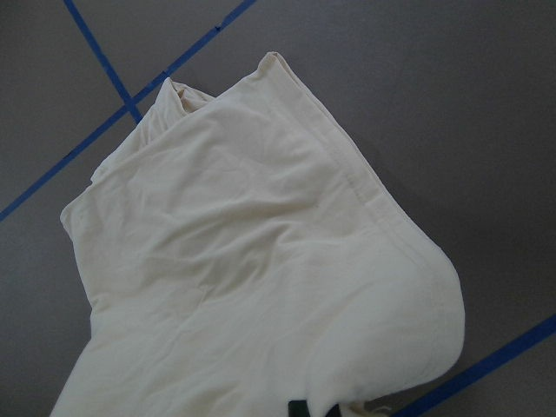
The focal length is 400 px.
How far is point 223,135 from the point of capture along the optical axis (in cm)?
38.7

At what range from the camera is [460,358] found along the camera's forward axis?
11.93 inches

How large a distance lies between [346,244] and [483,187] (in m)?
0.118

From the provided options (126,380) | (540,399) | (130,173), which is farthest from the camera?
(130,173)

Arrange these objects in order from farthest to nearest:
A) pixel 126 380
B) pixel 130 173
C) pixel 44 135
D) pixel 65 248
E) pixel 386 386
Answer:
1. pixel 44 135
2. pixel 65 248
3. pixel 130 173
4. pixel 126 380
5. pixel 386 386

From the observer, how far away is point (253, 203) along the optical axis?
36.0 cm

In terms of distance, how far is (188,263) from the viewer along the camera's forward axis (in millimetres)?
369

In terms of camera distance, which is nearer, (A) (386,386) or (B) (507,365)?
(A) (386,386)

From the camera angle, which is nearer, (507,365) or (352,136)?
(507,365)

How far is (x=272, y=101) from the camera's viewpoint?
1.260 feet

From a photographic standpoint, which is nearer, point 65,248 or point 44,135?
point 65,248

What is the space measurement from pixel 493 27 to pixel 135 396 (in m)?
0.430

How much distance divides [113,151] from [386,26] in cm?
30.7

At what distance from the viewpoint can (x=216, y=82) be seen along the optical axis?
0.414 metres

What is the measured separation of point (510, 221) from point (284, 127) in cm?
20.3

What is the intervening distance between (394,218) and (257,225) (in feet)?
0.390

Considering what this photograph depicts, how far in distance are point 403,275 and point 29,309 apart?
1.322 feet

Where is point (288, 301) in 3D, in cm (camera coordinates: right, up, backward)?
(0.8, -7.3, -31.2)

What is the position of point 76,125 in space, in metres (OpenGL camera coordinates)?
(-0.235, 0.095, -0.464)

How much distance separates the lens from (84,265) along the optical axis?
0.414 metres

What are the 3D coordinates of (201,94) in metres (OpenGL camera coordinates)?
(-0.079, 0.116, -0.411)

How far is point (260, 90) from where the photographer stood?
15.37 inches

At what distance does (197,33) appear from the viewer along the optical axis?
1.415ft
